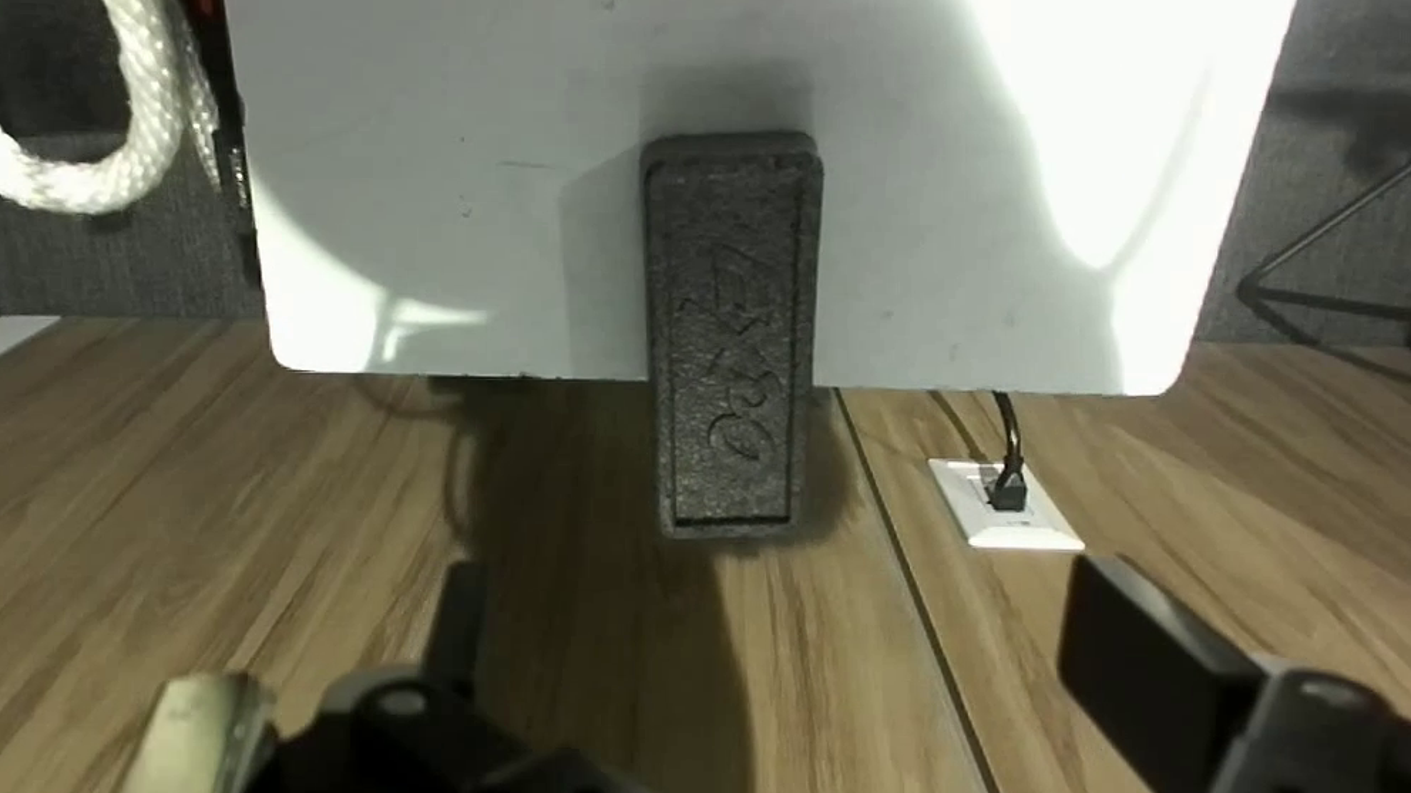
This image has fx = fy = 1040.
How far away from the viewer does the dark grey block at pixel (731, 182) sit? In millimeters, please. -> Roughly 288 mm
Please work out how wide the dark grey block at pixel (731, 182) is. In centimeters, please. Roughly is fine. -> Roughly 5 cm
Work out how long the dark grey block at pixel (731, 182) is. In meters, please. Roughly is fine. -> Roughly 0.12 m
